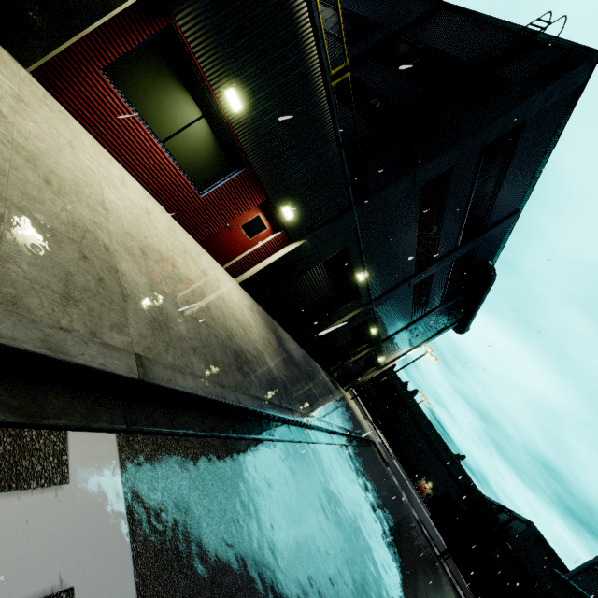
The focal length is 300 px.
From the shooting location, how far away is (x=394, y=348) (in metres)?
28.0

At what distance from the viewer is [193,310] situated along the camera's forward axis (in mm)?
5359

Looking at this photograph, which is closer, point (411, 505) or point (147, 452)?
point (147, 452)

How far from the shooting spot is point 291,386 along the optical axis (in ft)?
30.1

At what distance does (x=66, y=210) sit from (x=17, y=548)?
10.7ft

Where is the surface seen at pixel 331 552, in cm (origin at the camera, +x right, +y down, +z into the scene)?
(59, 465, 548)

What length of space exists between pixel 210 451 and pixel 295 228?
7.86 metres

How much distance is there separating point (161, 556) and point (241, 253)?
861 centimetres

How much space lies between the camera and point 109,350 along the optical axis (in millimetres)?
2785

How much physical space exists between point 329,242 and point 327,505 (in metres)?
8.24

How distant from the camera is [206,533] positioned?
299cm

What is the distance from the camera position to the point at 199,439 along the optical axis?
3787mm

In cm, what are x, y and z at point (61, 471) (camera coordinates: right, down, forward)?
(-167, 121, 210)

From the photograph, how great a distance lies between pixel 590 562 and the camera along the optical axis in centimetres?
3225

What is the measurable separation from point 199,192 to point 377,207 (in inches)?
256

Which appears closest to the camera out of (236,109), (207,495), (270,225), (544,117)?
(207,495)

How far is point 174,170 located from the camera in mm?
7035

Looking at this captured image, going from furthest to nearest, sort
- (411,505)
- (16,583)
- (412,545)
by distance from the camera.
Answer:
(411,505), (412,545), (16,583)

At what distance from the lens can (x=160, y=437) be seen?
3.17 m

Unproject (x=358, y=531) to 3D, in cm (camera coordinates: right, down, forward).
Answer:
(155, 607, 781)

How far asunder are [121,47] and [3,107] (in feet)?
8.70

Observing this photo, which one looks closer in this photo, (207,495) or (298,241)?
(207,495)
